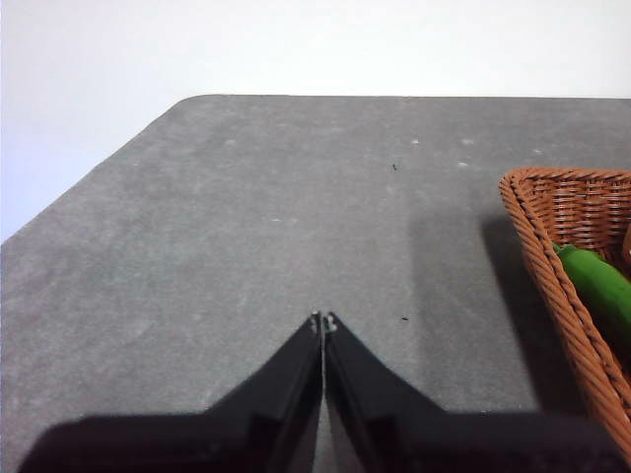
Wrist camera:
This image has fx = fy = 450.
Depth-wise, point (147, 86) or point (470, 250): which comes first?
point (470, 250)

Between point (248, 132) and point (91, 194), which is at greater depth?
point (248, 132)

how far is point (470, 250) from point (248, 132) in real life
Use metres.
around 0.360 metres

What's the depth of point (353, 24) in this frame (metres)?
around 0.674 metres

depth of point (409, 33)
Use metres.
around 0.677 metres

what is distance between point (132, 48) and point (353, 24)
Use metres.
around 0.349 metres

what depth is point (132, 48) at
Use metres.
around 0.712 metres

